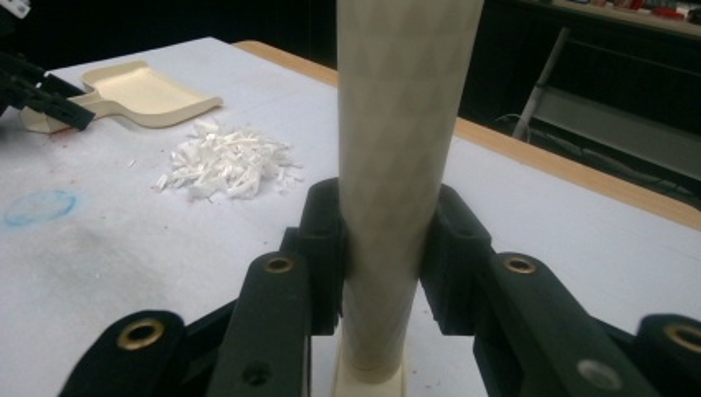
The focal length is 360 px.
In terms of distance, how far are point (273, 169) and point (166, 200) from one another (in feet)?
0.339

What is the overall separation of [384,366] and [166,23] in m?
1.274

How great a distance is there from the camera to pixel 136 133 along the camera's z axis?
15.68 inches

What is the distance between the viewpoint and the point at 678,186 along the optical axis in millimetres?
1530

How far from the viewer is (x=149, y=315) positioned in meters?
0.063

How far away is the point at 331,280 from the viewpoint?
80mm

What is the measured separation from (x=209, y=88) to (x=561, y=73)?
1.456 m

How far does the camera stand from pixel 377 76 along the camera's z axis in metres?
0.065

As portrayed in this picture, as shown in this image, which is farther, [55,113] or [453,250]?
[55,113]

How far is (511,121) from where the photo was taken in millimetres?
1696

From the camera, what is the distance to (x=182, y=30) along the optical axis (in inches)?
45.75

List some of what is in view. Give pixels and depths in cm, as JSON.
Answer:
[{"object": "brush handle", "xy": [397, 166], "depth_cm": 7.4}]

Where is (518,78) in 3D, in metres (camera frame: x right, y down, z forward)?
(0.759, -0.542, 1.600)

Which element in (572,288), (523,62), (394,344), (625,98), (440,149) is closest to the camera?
(440,149)

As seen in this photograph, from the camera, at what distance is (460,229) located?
0.081 meters

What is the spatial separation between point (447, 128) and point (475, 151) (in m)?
0.394

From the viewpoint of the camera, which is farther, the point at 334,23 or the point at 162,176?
the point at 334,23

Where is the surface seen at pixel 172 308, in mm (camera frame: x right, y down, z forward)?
(-119, 73, 240)
